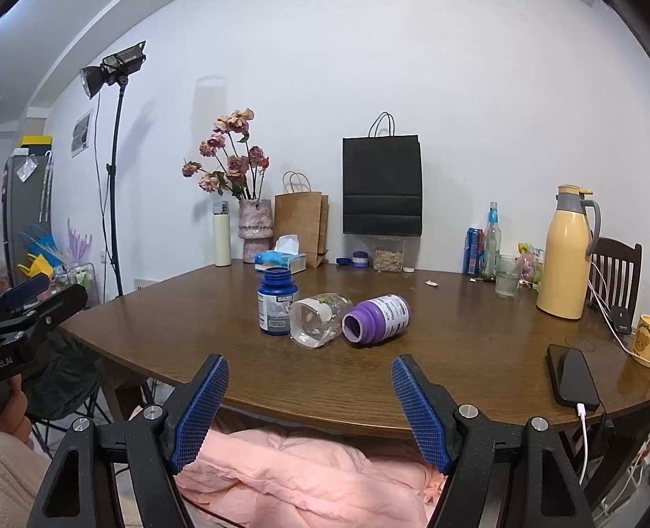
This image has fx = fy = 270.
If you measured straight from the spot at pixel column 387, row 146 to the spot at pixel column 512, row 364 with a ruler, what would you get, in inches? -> 28.4
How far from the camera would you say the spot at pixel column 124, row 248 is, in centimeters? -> 135.0
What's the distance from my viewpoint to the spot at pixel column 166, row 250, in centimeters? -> 125.9
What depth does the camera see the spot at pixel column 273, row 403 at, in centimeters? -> 25.4
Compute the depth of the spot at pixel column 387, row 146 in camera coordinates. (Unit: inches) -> 31.7
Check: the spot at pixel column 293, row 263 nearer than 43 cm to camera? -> No
